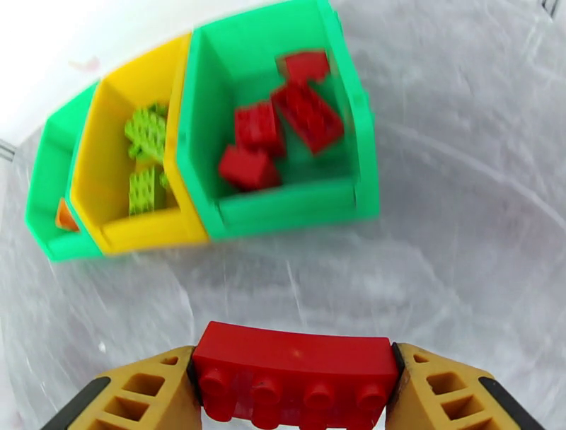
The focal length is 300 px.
Compute the depth of the red brick @ (293, 360) in camera coordinates.
A. 7.3 cm B. 1.2 cm C. 2.2 cm D. 4.0 cm
A. 7.3 cm
Compute the depth of the spot at pixel (289, 356) in camera coordinates.
A. 7.5 cm B. 58.0 cm C. 14.8 cm D. 29.3 cm
A. 7.5 cm
Compute the depth of the spot at pixel (266, 347) in camera coordinates.
A. 5.3 cm B. 7.8 cm
B. 7.8 cm
Compute the depth of the spot at pixel (292, 353) in camera coordinates.
A. 7.6 cm B. 12.4 cm
A. 7.6 cm
Compute the depth of the spot at pixel (382, 90) in camera coordinates.
A. 42.6 cm B. 75.6 cm C. 13.5 cm D. 24.0 cm
D. 24.0 cm
Compute the depth of the spot at pixel (239, 61) in camera coordinates.
A. 43.6 cm B. 25.3 cm
B. 25.3 cm
What's the distance from my viewpoint to the spot at pixel (258, 21)?
A. 37.7 cm B. 20.9 cm
B. 20.9 cm
